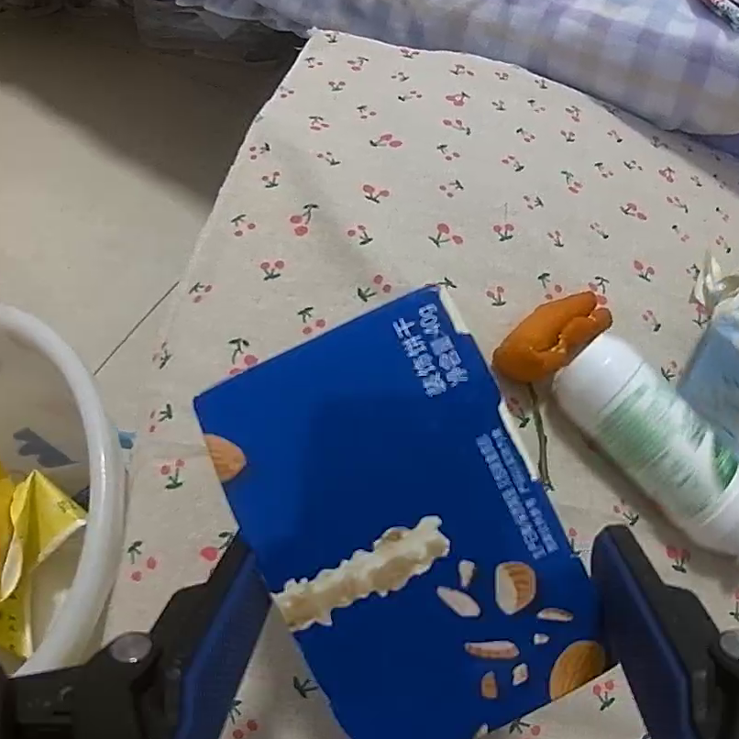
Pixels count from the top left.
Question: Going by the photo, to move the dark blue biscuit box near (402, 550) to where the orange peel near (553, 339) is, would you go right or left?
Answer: right

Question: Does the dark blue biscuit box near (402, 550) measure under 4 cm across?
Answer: no

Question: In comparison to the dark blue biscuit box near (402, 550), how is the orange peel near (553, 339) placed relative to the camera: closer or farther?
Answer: farther

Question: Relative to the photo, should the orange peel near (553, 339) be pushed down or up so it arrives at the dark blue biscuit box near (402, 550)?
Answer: down

